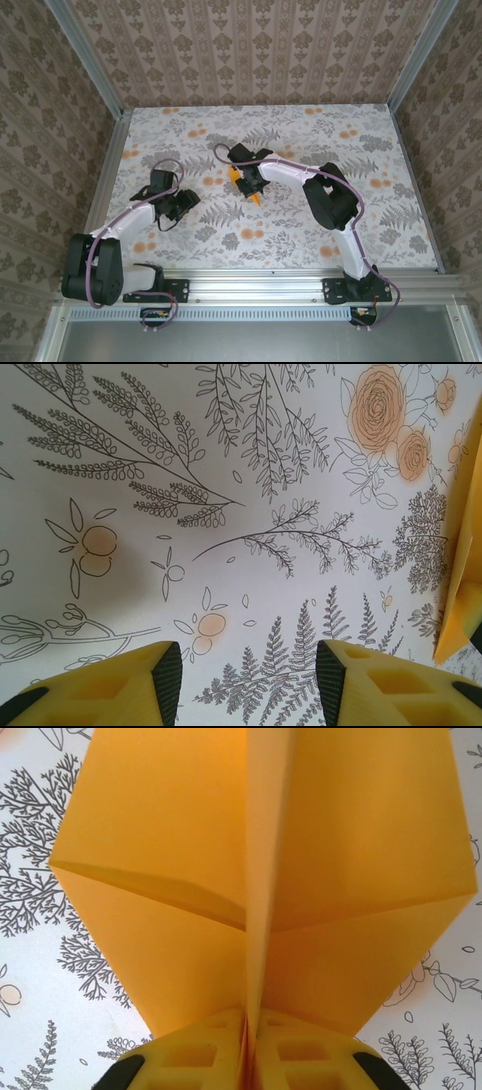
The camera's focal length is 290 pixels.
**How much approach distance remains between the fingertips and the paper plane at (461,591)?**
12.6 centimetres

**is the gripper right of the paper plane at (461,591)
(yes/no)**
No

